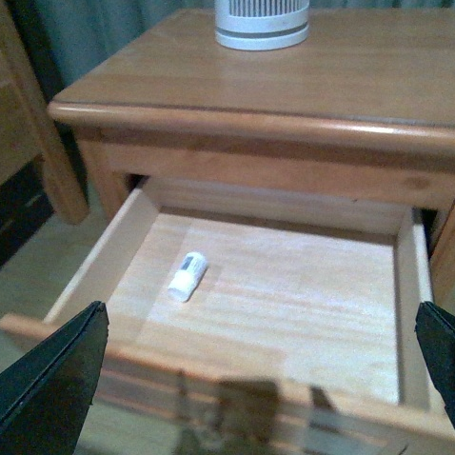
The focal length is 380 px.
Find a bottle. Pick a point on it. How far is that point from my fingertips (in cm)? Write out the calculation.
Where the fingertips would meet: at (258, 316), depth ~ 10.0 cm
Bottle: at (187, 276), depth ~ 44.5 cm
Forward = object depth - fingertip depth = 44.5 - 10.0 = 34.5 cm
Right of the fingertips ~ -5.6 cm
Down from the fingertips ~ 3.1 cm
Total distance = sqrt(forward**2 + right**2 + down**2) = sqrt(34.5**2 + (-5.6)**2 + 3.1**2) = 35.1 cm
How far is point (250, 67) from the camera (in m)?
0.434
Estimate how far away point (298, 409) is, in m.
0.247
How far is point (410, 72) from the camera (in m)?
0.399
